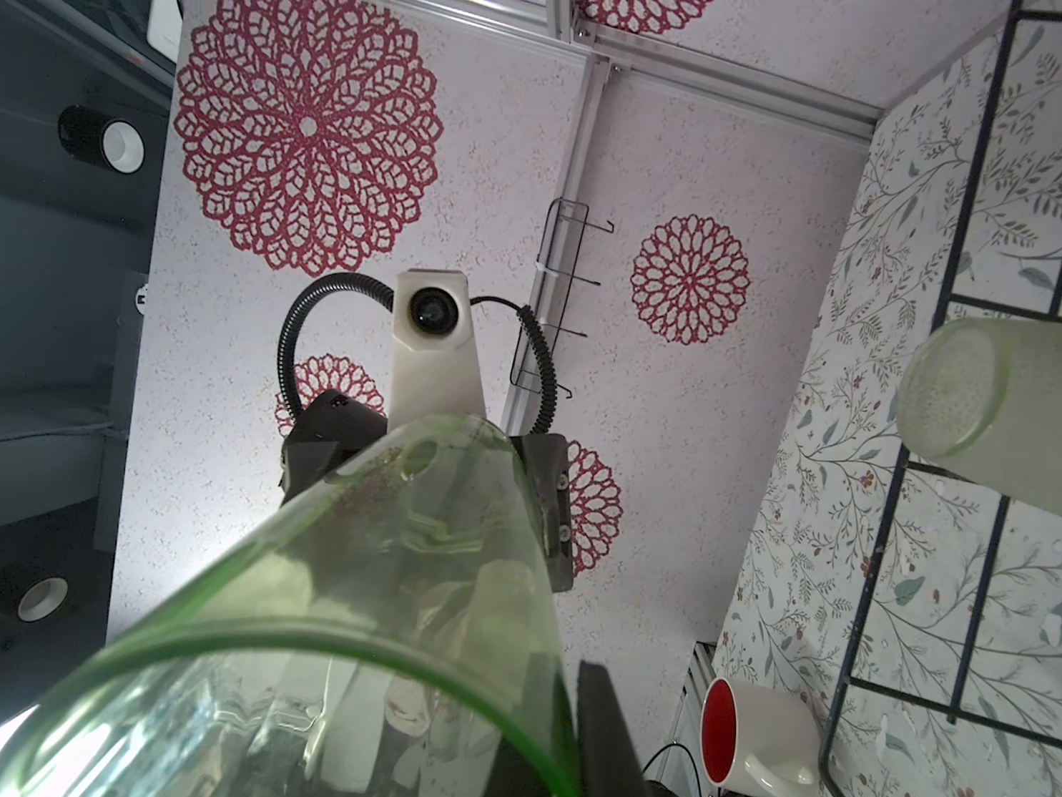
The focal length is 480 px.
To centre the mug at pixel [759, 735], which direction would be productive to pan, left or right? right
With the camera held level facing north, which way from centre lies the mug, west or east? east
